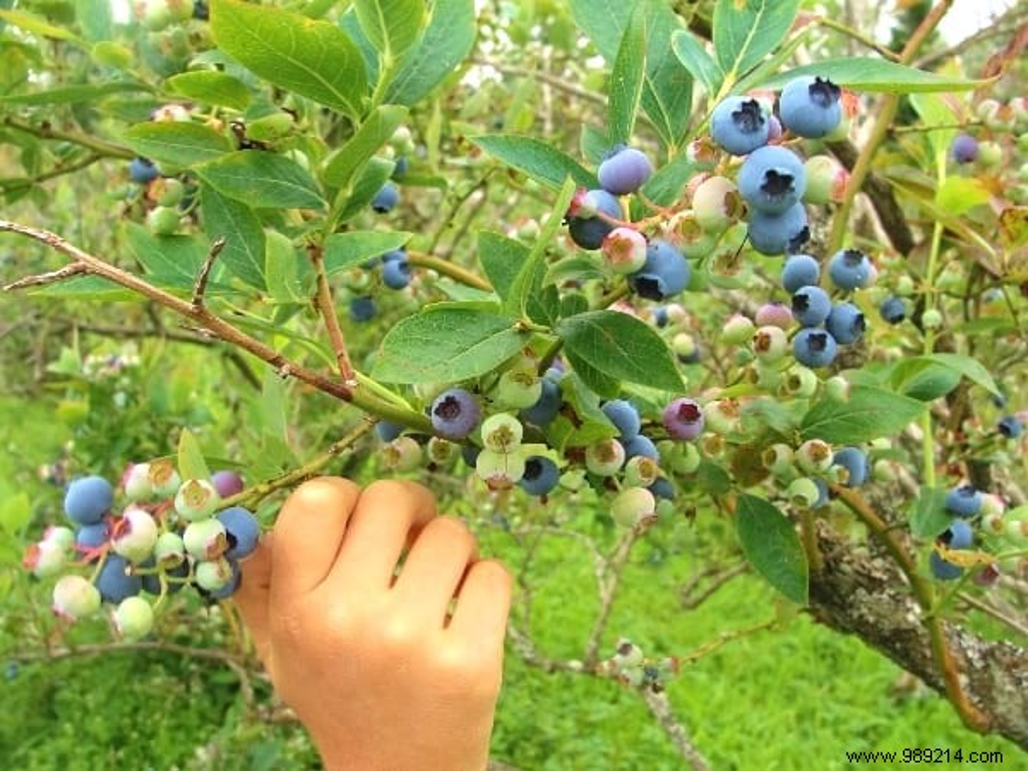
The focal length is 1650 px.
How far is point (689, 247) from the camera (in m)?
0.381
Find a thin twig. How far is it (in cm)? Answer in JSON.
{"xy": [206, 273], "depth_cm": 38.0}
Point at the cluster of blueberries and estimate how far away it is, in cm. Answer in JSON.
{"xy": [144, 543], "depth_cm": 41.5}
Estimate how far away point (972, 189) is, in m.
0.601
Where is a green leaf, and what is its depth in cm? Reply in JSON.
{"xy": [874, 76], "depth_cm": 37.7}
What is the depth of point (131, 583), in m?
0.431
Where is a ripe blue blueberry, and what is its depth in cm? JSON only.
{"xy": [771, 179], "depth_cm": 36.4}
